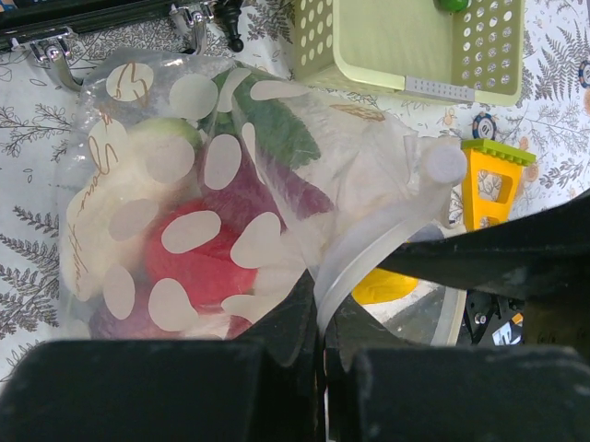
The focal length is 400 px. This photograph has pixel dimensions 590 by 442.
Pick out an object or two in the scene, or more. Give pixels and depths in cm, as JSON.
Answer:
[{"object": "zip-top bag", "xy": [211, 184], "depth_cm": 22.7}]

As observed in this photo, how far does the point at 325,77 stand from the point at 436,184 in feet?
0.689

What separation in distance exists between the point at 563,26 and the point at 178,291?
0.604m

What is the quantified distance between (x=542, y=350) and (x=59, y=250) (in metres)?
0.308

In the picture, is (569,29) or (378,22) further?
(569,29)

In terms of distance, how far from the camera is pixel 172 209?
0.800 ft

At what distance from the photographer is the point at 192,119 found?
0.839 feet

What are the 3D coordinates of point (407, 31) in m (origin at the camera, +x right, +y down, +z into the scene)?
(0.115, -0.194, 0.398)

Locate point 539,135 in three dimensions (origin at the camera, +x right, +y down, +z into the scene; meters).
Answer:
(0.329, -0.115, 0.505)

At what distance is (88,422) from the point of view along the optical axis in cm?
3.2

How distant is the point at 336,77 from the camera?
296 millimetres

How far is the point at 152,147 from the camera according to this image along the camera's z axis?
0.846ft

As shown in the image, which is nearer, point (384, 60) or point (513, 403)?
point (513, 403)

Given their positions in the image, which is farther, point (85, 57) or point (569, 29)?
point (569, 29)

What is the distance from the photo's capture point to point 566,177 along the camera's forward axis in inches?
21.22

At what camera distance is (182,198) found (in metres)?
0.243

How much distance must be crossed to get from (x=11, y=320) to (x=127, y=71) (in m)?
0.184

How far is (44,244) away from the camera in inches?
11.11
